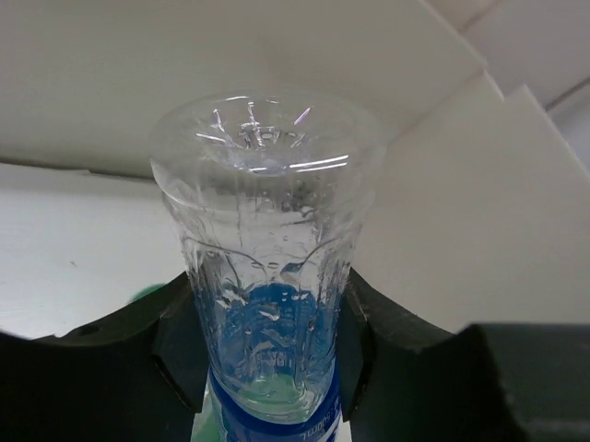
How far does the spot at column 497, row 284 lie from the point of view of this shot? The camera is separated from the spot at column 497, row 284 by 27.8 inches.
Which is farther out, the spot at column 37, row 55 or the spot at column 52, row 304? As for the spot at column 37, row 55 and the spot at column 52, row 304, the farther away is the spot at column 52, row 304.
Estimate how far from the lens the spot at column 382, row 348 is. In camera coordinates, the spot at column 382, row 348 has a depth of 2.5 inches.
the depth at the spot at column 564, row 194? The photo places the spot at column 564, row 194 at a depth of 24.8 inches.
The spot at column 161, row 68 is how far from the camera? The spot at column 161, row 68 has a depth from the camera of 19.7 inches.
How far do you reckon the spot at column 564, row 194 is from the spot at column 497, row 284? The spot at column 564, row 194 and the spot at column 497, row 284 sit about 7.9 inches from each other.
